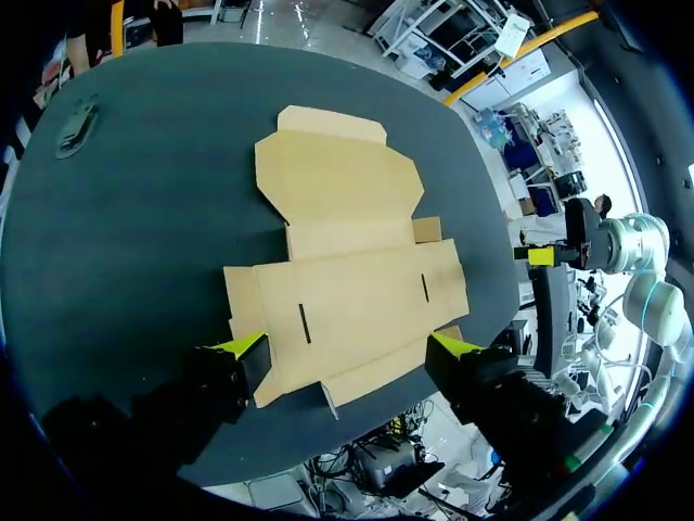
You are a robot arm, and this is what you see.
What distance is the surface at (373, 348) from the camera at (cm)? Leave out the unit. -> 26.6
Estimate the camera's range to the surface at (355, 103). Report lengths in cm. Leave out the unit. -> 35.3
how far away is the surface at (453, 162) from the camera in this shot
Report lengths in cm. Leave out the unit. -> 47.9
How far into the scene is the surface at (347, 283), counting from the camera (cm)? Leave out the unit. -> 26.8
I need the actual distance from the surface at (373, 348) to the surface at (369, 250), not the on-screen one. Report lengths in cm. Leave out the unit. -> 12.6
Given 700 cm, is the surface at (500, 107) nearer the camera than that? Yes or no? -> Yes.
